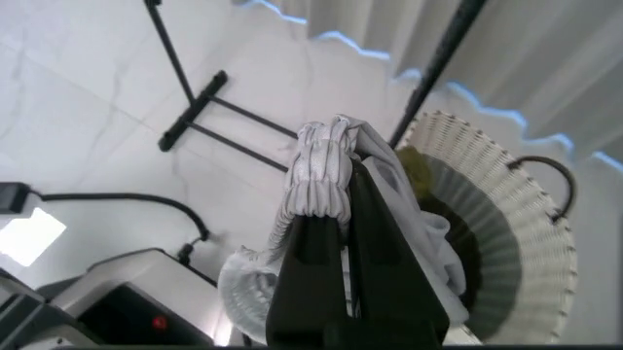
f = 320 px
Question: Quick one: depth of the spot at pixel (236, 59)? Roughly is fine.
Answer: 1.36 m or so.

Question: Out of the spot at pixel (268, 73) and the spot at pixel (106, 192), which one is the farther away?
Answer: The spot at pixel (268, 73) is farther.

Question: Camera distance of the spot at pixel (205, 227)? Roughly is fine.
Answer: Roughly 1.03 m.

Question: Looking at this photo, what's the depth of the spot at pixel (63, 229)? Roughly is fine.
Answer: It's about 0.99 m away.

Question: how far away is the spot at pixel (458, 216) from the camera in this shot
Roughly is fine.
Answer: Roughly 0.91 m from the viewpoint.

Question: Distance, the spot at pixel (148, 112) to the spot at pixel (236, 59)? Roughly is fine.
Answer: roughly 0.43 m

